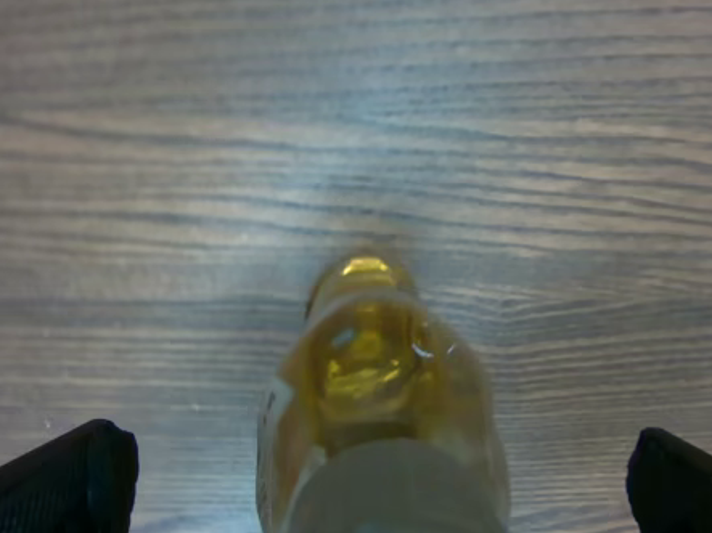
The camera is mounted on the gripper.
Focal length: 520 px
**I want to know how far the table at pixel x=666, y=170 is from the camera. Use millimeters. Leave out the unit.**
207

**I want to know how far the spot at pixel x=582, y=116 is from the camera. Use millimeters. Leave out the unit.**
205

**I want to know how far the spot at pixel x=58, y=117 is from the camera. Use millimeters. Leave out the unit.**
205

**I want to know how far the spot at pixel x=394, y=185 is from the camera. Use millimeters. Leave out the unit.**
207

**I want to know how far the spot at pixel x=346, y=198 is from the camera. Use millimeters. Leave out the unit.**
208

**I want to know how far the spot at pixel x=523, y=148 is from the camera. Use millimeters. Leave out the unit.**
206

